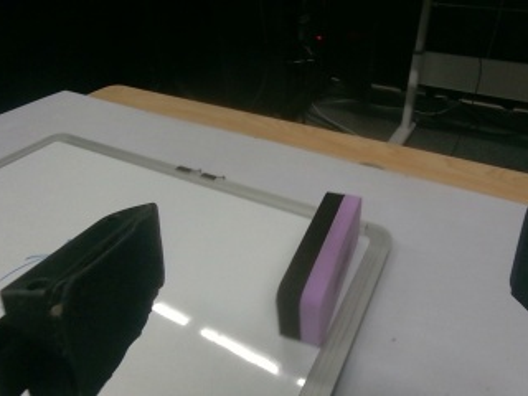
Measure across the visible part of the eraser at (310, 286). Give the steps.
True size ≈ 10.9 cm
Opposite edges: (294, 337), (341, 194)
Apparent size = sqrt((341 - 294)^2 + (337 - 194)^2) = 151 px
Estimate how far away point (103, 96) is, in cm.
64.3
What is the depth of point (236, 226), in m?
0.324
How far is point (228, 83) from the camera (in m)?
1.715
